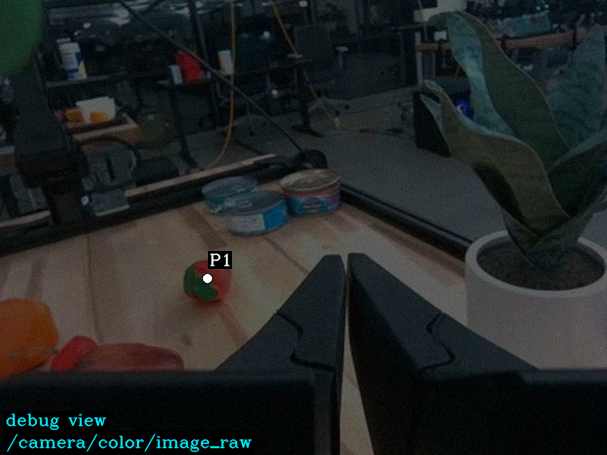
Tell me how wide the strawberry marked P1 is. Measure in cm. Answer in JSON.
{"value_cm": 5}
